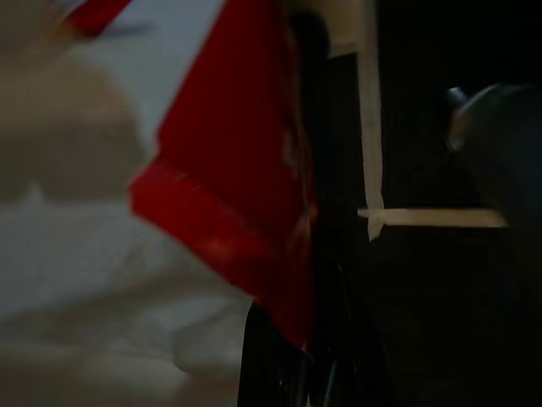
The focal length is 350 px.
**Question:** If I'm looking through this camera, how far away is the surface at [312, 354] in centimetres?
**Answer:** 7.1

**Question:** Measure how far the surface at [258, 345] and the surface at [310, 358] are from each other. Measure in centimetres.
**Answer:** 1.2

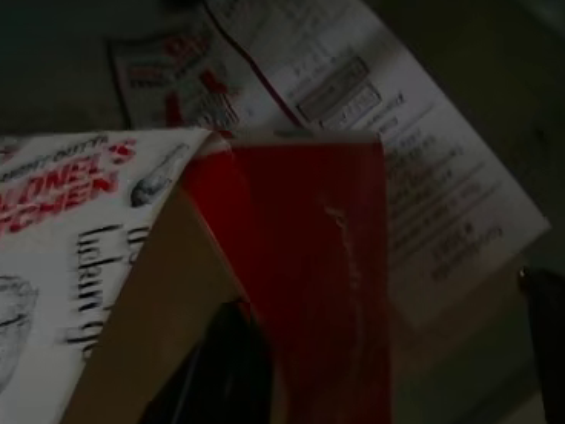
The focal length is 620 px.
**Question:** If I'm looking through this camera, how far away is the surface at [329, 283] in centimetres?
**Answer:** 11.0

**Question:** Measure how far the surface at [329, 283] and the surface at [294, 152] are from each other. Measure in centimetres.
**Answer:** 2.4

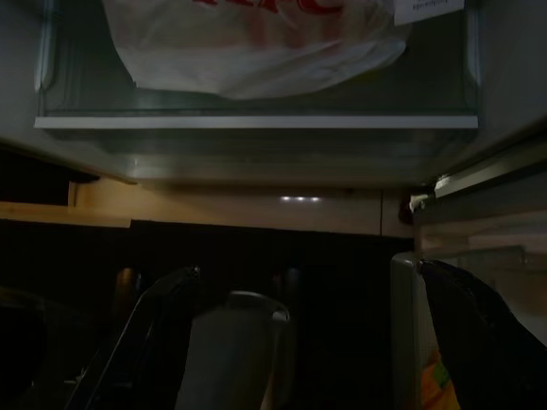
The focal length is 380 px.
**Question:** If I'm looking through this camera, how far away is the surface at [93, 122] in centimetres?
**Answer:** 35.4

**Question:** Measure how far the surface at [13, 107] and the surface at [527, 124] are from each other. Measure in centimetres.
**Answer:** 41.5

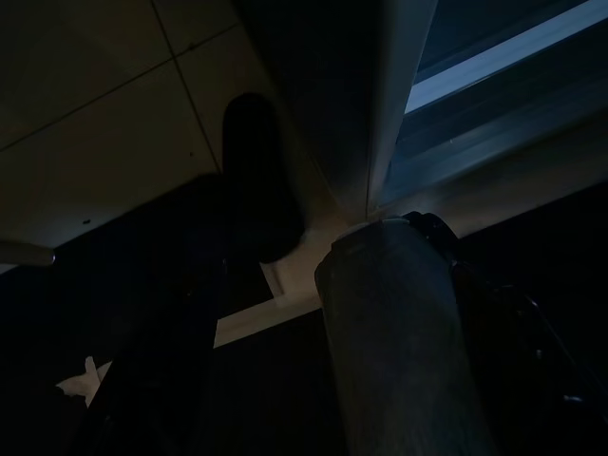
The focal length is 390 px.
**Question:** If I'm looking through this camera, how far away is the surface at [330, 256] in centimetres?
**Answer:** 20.0

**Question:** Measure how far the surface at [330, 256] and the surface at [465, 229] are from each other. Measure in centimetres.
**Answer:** 27.3

